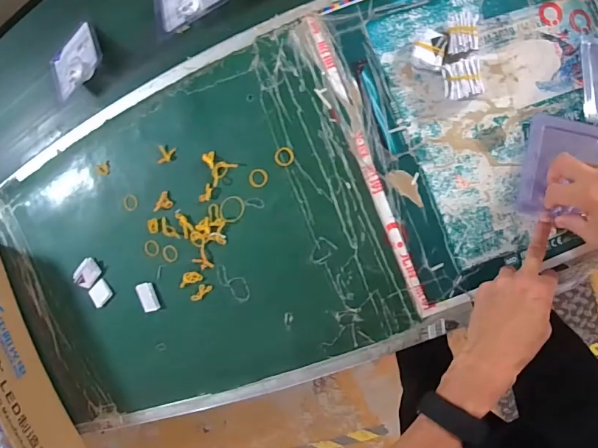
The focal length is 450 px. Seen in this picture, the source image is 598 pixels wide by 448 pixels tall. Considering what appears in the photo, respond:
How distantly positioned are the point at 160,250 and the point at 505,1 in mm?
512

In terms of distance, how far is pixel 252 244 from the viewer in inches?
21.23

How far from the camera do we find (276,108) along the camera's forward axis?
505 millimetres

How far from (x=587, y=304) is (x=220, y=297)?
45.38 inches

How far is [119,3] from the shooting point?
54.1 centimetres

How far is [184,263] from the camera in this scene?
22.10 inches

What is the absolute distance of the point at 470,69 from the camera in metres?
0.421

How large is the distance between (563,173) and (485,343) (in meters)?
0.189

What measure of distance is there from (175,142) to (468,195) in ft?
1.157

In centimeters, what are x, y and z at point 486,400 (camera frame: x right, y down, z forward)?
(15.5, 15.9, 35.2)

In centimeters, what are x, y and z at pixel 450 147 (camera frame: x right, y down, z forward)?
(16.3, -8.4, 47.0)

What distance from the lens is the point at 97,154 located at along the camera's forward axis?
56.5 centimetres

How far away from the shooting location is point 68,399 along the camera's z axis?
65.5cm

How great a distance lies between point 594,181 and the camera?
35.5 cm

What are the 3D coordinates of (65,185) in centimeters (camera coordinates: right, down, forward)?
(-33.8, -4.8, 58.3)

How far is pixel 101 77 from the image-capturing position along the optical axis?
55.7cm

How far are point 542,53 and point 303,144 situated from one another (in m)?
0.292
